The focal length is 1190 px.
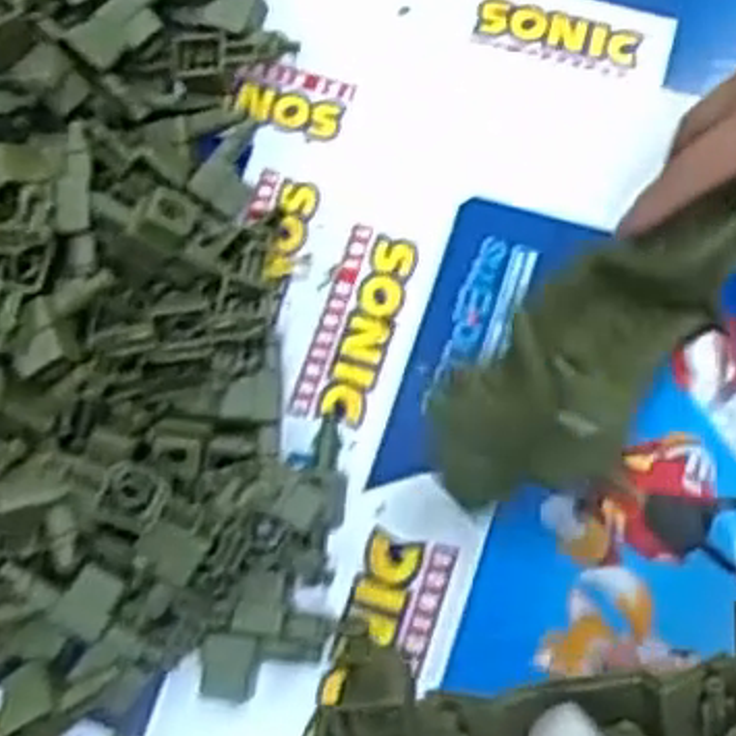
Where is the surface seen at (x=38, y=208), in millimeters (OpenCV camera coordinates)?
(-122, -61, 458)

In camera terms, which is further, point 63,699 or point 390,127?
point 390,127

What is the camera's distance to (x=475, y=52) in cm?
52.1

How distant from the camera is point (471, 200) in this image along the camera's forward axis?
0.51m

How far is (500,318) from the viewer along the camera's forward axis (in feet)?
1.65

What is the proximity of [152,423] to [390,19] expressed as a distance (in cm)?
20.9

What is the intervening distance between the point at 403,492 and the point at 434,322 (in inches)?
2.83

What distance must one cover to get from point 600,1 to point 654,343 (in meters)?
0.17

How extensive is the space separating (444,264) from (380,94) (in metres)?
0.08

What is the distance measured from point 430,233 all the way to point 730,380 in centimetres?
14.2

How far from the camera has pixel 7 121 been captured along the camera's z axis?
500mm

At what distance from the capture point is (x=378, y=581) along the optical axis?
497 millimetres

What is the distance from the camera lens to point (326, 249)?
522 millimetres

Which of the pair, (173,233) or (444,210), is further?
(444,210)

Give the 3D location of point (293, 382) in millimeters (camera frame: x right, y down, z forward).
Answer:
(-31, 5, 516)

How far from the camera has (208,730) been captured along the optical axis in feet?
1.64

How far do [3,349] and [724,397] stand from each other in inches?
10.90

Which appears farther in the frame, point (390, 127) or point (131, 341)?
point (390, 127)

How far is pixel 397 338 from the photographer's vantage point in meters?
0.51

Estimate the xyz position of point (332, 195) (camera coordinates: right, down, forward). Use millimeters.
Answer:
(-16, -76, 526)

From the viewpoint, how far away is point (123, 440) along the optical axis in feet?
1.57
